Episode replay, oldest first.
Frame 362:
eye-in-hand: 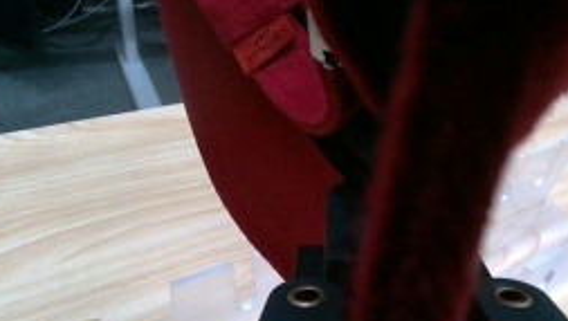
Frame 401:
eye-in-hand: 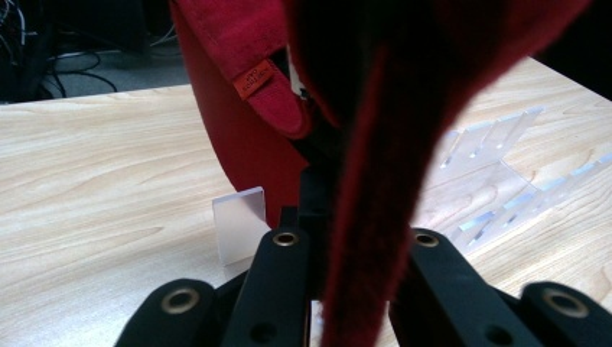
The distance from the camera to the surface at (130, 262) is 19.6 centimeters.
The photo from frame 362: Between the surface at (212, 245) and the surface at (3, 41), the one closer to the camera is the surface at (212, 245).
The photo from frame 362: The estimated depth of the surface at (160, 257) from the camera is 29.2 centimeters.
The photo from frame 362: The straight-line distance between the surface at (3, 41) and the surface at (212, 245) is 145.5 centimeters.
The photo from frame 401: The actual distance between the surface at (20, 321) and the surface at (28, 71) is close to 155.3 centimeters.
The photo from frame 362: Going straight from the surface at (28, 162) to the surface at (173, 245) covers 12.4 centimeters.
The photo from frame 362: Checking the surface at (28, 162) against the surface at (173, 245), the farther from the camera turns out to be the surface at (28, 162).
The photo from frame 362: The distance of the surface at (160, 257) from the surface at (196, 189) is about 6.0 centimeters.
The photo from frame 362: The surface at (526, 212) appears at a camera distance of 34.6 centimeters.
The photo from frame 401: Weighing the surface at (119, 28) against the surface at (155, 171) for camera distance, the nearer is the surface at (155, 171).
